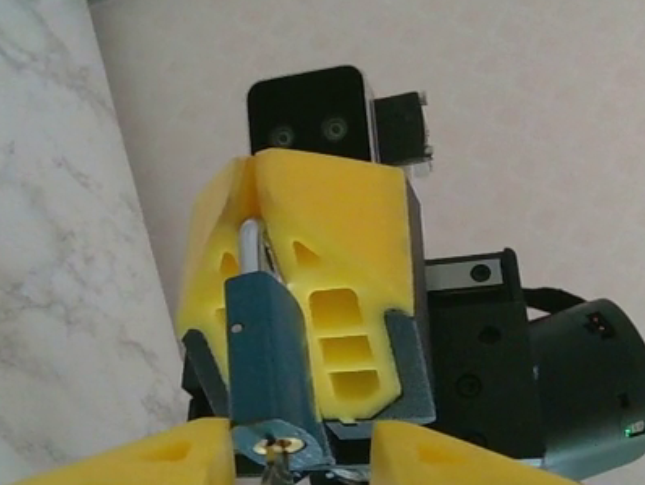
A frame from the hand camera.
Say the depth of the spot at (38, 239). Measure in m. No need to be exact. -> Approximately 0.48 m.
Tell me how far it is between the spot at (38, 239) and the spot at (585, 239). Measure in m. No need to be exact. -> I'd say 0.60 m.
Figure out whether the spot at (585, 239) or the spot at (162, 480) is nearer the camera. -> Looks like the spot at (162, 480).
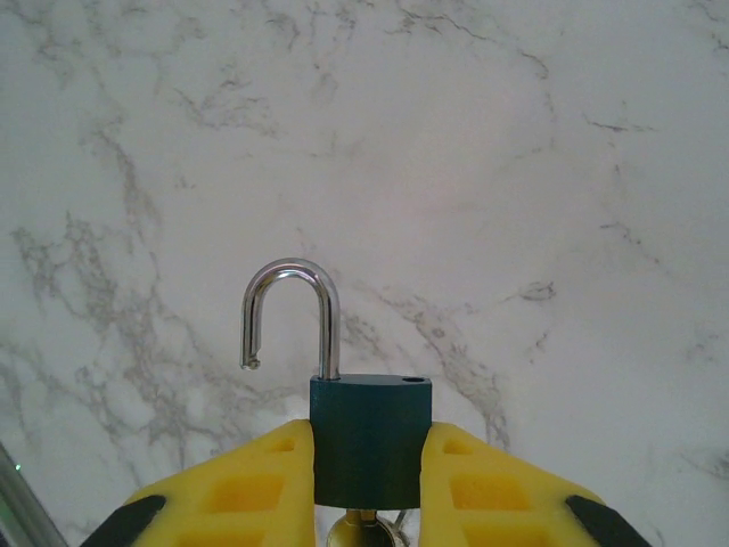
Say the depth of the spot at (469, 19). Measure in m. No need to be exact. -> Approximately 0.20 m.
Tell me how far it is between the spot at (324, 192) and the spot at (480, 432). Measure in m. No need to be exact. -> I'd say 0.13 m.
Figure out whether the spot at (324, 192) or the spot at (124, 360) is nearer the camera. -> Looks like the spot at (324, 192).
